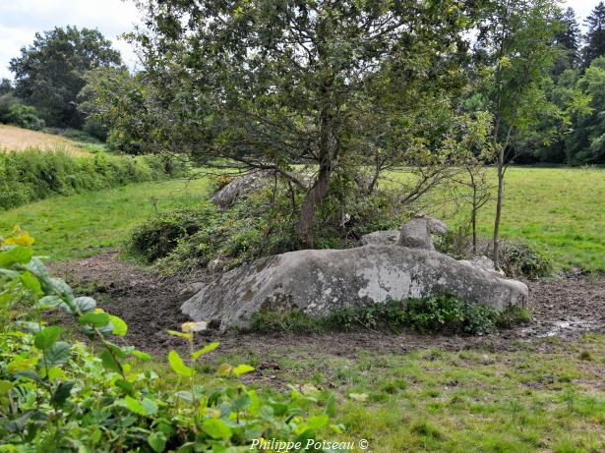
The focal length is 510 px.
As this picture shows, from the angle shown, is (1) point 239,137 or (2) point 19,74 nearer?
(1) point 239,137

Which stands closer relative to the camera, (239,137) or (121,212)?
(239,137)

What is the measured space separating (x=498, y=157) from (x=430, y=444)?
25.8 ft

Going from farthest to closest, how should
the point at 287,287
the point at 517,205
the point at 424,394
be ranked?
1. the point at 517,205
2. the point at 287,287
3. the point at 424,394

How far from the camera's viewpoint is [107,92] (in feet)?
27.3

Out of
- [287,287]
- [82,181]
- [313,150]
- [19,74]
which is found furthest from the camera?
[19,74]

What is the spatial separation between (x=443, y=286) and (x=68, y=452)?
698cm

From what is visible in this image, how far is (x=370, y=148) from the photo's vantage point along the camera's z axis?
9195mm

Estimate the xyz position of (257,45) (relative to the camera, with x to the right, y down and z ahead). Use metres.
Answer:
(-0.65, -2.62, 7.39)

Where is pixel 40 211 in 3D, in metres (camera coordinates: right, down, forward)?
(-10.37, -0.58, 20.35)

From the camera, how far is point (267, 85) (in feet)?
24.7

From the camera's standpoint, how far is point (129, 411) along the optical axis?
5.87ft

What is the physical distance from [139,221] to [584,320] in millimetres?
14570

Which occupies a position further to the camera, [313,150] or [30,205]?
[30,205]

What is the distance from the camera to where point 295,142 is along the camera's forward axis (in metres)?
8.53

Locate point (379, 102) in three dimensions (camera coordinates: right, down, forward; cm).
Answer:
(118, -191, 784)

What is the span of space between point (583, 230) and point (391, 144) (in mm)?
9330

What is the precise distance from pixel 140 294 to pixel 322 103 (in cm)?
498

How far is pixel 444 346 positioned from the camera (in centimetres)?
695

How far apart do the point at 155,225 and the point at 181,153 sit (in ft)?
17.9

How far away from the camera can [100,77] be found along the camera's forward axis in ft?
32.7

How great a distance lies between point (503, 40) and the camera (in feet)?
31.4

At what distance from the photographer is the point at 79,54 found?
6697 centimetres
